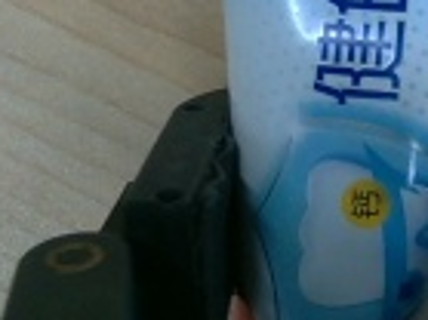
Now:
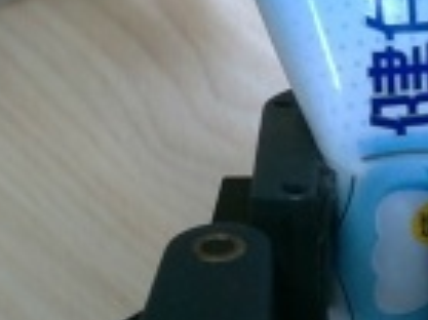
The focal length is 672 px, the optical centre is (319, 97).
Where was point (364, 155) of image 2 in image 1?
moved
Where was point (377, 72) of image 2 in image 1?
moved
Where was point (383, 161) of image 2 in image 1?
moved
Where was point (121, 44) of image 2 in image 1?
out of view
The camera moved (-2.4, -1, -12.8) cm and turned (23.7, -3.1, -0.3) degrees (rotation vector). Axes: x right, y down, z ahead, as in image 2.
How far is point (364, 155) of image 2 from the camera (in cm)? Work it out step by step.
Match in image 1: it moved, so can't triangulate
Depth by eye ≈ 8.2 cm
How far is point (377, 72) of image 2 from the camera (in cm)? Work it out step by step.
Match in image 1: it moved, so can't triangulate
Depth by eye ≈ 7.9 cm
